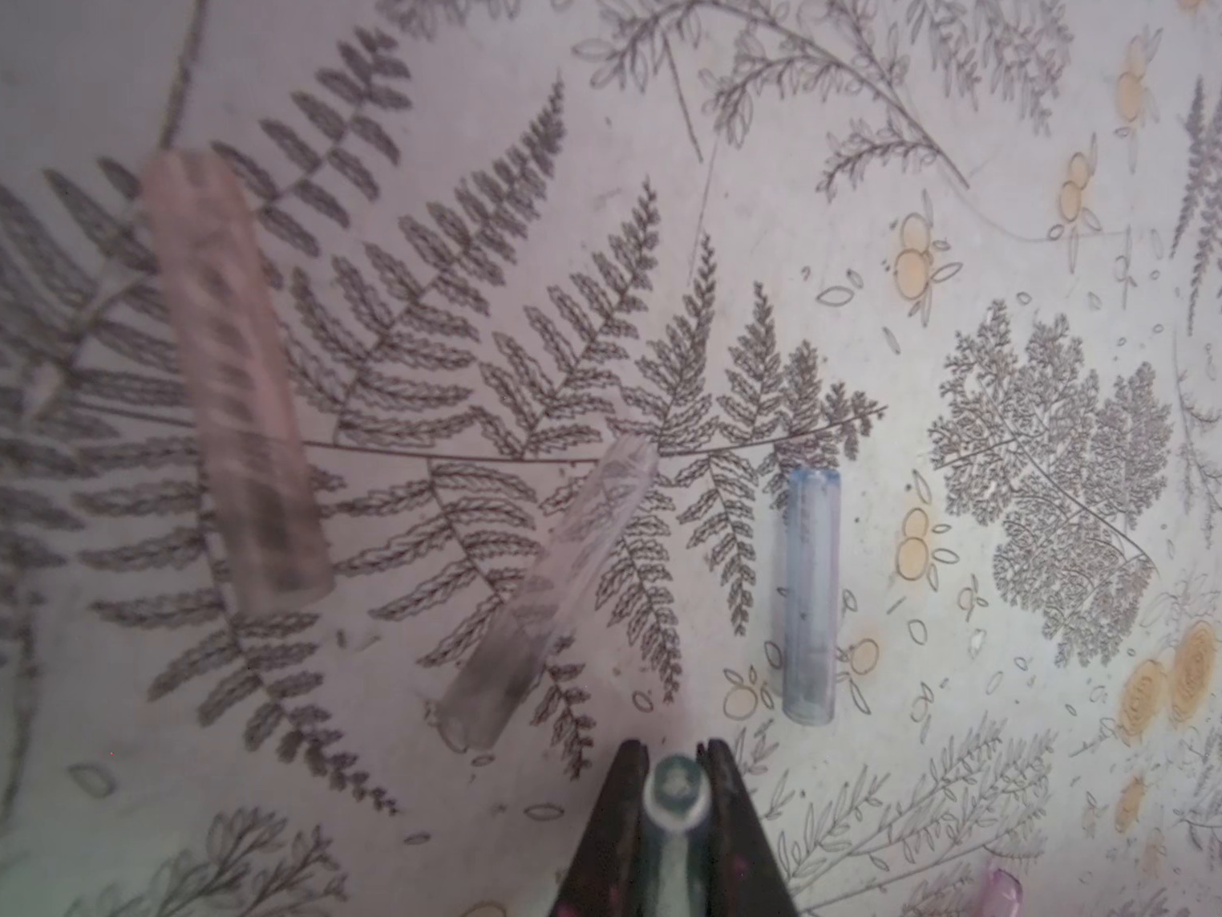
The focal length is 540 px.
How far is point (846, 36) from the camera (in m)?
0.097
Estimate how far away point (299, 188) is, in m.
0.063
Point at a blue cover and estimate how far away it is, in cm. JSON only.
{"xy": [808, 597], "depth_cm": 9.9}
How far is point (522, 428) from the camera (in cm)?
7.9
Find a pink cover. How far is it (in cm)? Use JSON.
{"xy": [231, 388], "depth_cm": 6.2}
